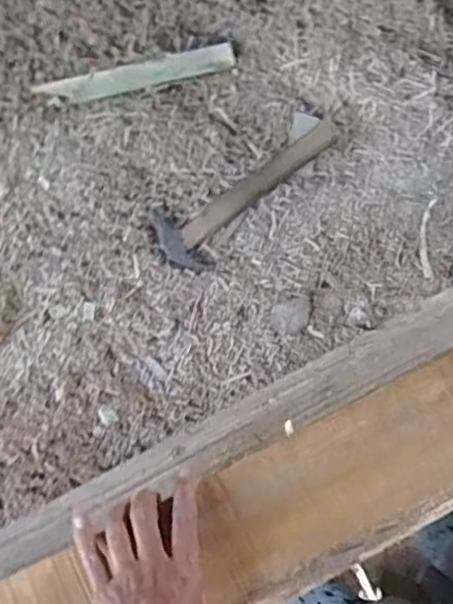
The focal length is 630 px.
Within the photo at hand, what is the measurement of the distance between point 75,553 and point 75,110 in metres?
0.509

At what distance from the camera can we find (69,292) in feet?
2.496

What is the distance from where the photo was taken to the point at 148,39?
0.793 metres

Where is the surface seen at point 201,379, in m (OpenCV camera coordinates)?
(-0.029, 0.093, 0.745)

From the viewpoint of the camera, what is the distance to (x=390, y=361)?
23.92 inches

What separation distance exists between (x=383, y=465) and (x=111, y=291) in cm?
39.6

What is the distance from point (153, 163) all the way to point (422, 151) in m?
0.348

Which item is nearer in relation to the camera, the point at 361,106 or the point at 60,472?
the point at 60,472

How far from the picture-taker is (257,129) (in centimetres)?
82.0

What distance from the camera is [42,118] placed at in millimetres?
763

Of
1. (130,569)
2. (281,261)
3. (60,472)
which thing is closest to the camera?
(130,569)

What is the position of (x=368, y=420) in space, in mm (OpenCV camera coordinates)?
(122, 101, 528)

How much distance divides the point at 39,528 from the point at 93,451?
0.158 metres

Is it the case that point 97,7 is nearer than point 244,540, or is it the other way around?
point 244,540

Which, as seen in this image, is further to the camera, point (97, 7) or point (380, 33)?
point (380, 33)

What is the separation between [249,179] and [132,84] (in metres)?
0.181

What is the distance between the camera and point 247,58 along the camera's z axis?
84.1 centimetres

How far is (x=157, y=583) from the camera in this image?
457 millimetres

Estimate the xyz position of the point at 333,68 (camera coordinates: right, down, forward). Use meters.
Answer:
(0.140, -0.303, 0.828)

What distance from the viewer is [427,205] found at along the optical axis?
815 mm

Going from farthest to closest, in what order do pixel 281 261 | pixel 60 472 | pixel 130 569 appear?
1. pixel 281 261
2. pixel 60 472
3. pixel 130 569

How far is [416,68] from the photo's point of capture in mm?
839

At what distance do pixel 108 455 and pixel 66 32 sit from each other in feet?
1.621
